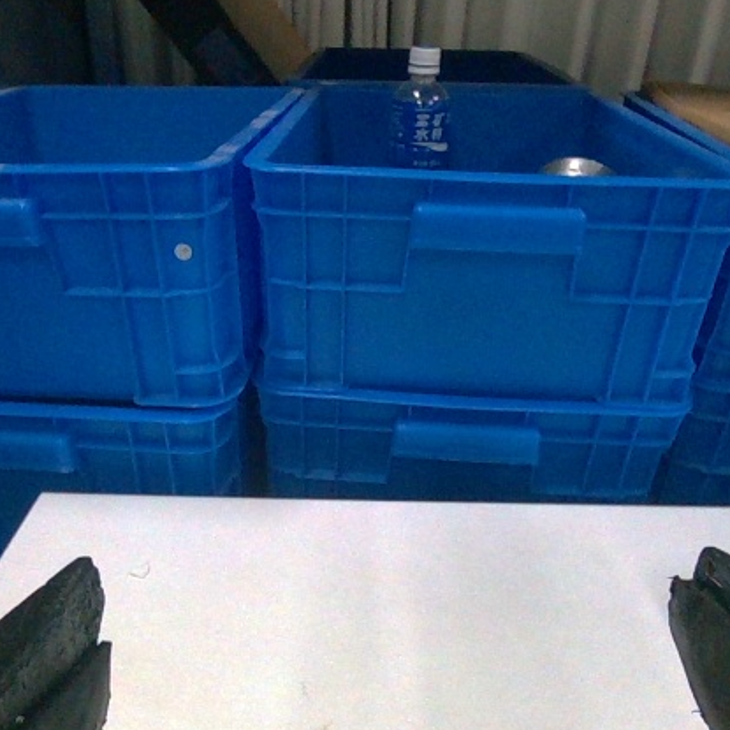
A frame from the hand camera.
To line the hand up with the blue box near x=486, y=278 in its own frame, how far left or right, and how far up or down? 3.6 in right and 3.6 in down
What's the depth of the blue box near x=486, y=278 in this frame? 18.0 in
